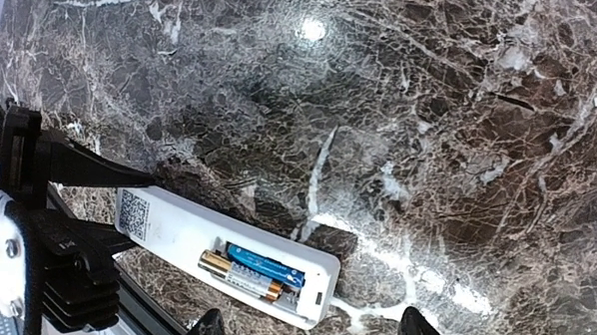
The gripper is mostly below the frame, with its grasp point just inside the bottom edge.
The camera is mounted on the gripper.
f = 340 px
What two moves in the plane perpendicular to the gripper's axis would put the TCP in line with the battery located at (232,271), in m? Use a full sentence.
The sideways and vertical offset from the gripper's axis to the battery located at (232,271) is 0.039 m to the left and 0.033 m down.
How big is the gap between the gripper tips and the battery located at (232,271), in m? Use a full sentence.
The gap from the gripper tips to the battery located at (232,271) is around 0.075 m.
